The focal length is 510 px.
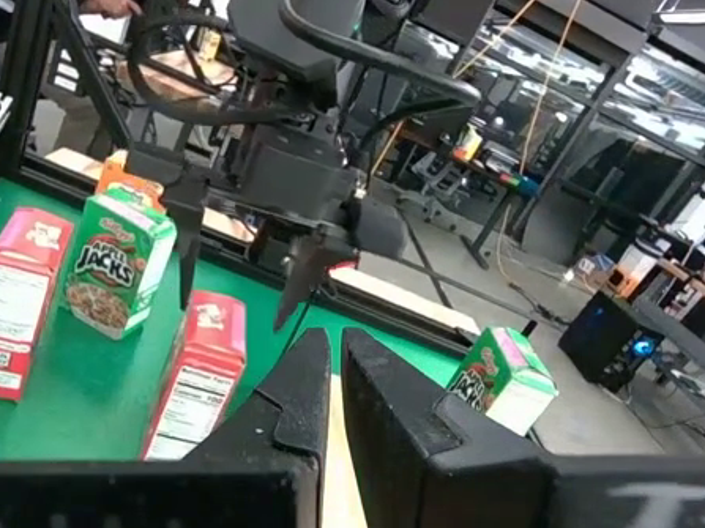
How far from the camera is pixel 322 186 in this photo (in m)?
0.277

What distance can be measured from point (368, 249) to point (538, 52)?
4.893m

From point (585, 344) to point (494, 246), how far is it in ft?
5.580

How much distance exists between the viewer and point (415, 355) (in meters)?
0.723

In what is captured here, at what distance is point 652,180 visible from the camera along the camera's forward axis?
4978 millimetres

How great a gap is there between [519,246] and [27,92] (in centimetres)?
500.3

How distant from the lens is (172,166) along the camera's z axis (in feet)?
0.971

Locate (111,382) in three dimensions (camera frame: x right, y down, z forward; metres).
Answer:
(-0.203, 0.100, 0.412)

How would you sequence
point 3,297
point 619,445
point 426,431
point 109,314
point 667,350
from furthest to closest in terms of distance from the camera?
point 667,350
point 619,445
point 109,314
point 3,297
point 426,431

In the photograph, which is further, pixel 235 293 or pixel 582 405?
pixel 582 405

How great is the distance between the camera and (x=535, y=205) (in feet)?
16.506

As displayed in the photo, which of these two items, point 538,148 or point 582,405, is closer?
point 582,405

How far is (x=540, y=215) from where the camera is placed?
5085mm

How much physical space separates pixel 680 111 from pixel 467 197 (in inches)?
76.14

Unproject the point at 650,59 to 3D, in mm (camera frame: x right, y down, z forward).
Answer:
(2507, -1737, 4677)

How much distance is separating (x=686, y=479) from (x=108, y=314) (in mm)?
480

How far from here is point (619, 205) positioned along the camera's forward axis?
5.050 metres

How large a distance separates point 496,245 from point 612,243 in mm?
1091

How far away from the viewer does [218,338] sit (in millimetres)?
328

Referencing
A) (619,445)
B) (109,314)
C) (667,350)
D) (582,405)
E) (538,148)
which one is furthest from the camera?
(538,148)

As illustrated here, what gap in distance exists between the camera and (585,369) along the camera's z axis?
344.6 cm

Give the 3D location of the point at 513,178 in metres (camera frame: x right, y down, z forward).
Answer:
(1.408, -0.753, 4.773)

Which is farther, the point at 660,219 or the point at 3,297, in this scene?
the point at 660,219
